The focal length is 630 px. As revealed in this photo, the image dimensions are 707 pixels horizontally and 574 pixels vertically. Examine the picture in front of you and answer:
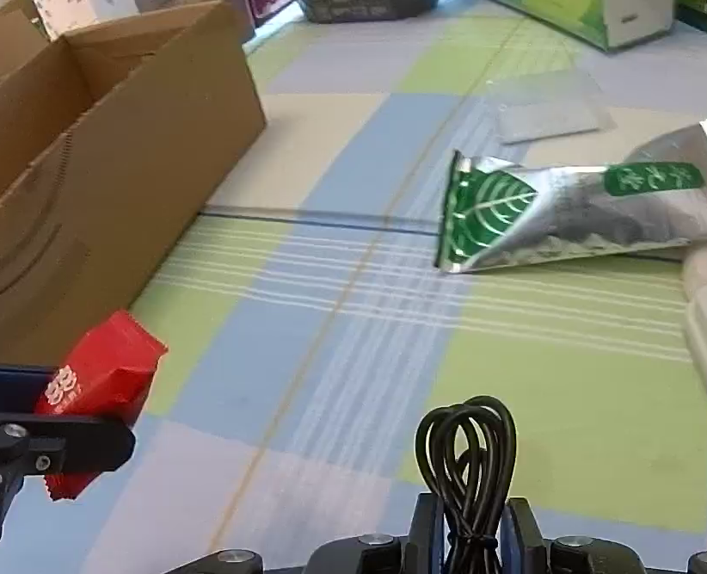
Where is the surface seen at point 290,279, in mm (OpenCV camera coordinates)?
(-41, -5, 420)

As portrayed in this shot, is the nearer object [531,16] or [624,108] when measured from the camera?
[624,108]

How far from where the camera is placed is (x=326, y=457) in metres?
0.318

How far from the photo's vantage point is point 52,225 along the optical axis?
0.364 metres

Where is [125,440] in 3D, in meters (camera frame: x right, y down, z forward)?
(-0.078, 0.049, 0.203)

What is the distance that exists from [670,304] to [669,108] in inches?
8.52

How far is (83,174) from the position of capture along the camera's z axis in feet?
1.257

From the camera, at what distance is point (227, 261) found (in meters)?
0.451

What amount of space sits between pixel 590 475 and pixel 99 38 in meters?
0.557

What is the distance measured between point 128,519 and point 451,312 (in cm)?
21.6

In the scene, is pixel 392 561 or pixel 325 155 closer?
pixel 392 561

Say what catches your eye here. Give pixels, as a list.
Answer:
- coiled black audio cable [469, 460]

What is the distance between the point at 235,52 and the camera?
506mm

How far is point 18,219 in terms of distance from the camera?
0.339 m

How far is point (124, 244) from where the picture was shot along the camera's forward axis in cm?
42.7

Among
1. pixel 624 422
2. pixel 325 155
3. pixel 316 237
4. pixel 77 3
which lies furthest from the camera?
pixel 77 3

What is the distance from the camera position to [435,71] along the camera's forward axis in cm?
57.6

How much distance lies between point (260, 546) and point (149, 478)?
0.084 m
